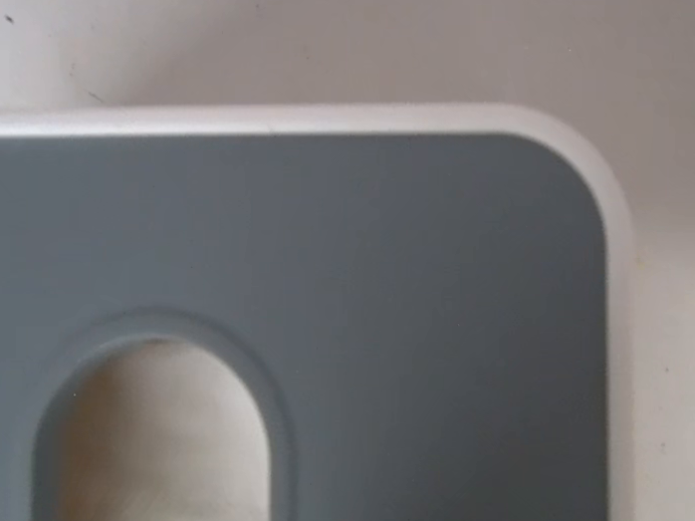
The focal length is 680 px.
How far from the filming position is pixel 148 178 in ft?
0.283

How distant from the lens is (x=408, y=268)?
0.258 feet

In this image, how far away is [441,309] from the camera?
0.253 feet

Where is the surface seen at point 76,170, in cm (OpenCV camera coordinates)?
(-3.1, -0.9, 8.8)

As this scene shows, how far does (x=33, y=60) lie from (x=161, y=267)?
10.5cm

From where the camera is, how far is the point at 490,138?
78 mm

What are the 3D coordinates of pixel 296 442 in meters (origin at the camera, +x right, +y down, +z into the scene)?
(-0.005, 0.020, 0.079)

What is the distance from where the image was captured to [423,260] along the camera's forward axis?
0.078 m

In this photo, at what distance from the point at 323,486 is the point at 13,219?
4.7 cm

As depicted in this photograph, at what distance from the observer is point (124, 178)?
8.7 centimetres

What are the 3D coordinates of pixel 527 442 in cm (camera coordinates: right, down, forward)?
(2.1, 1.9, 7.4)

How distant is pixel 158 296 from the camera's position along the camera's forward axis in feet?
0.275

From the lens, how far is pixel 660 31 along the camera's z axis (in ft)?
0.480

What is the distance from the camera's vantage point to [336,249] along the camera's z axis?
0.081 m

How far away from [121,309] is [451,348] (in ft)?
0.129
